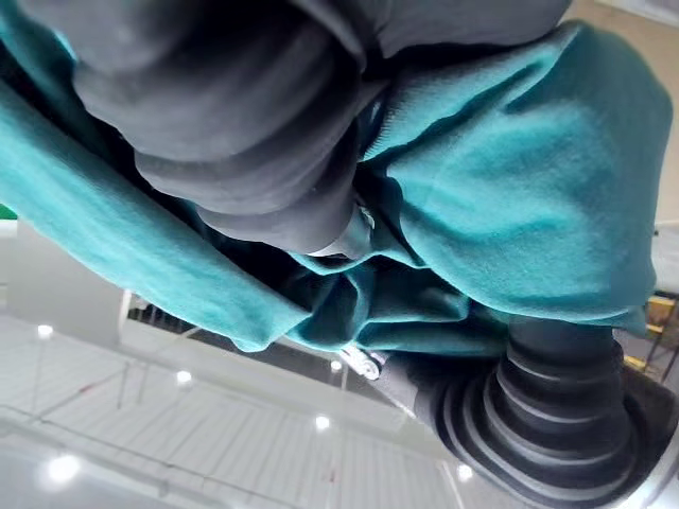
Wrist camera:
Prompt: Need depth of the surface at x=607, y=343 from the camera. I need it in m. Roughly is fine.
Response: about 0.09 m

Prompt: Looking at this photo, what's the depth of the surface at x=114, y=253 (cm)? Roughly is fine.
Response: about 10 cm

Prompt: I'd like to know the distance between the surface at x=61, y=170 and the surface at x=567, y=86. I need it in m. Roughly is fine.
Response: about 0.12 m

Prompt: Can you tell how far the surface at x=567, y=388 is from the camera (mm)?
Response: about 89 mm

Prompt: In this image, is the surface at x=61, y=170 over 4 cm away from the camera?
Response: yes

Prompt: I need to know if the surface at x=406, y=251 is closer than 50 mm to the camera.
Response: no

